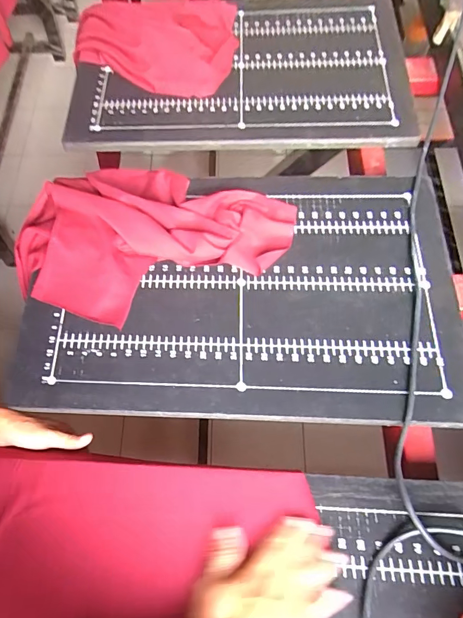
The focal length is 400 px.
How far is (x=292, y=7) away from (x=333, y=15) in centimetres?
12.2

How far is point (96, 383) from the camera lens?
0.501m

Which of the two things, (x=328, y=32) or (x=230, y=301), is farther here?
(x=328, y=32)

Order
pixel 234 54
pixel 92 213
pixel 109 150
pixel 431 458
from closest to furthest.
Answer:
pixel 431 458, pixel 92 213, pixel 109 150, pixel 234 54

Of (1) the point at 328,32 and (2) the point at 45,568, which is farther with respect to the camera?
(1) the point at 328,32

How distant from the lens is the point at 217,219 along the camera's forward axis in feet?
2.097

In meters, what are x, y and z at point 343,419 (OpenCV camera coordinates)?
(0.136, 0.141, 0.499)

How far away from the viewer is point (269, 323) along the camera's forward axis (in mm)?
562

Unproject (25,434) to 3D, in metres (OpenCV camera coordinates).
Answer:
(-0.266, 0.162, 0.466)

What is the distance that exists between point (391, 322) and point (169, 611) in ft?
1.473

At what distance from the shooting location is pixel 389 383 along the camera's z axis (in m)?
0.526

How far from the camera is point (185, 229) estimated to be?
598 millimetres

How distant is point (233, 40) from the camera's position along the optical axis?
2.822ft

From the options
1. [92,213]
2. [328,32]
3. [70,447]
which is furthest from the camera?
[328,32]

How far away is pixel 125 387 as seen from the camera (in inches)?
19.69

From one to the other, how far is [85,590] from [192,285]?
414 millimetres

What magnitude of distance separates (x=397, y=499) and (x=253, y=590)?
20.1cm

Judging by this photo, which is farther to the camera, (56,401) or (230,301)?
(230,301)

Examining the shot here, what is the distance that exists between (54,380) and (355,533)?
0.411 m

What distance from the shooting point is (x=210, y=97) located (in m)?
0.812

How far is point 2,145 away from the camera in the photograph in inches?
83.42

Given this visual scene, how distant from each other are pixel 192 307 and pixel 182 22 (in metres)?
0.670

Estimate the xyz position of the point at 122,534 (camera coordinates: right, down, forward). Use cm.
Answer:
(-12.2, 25.6, 40.0)
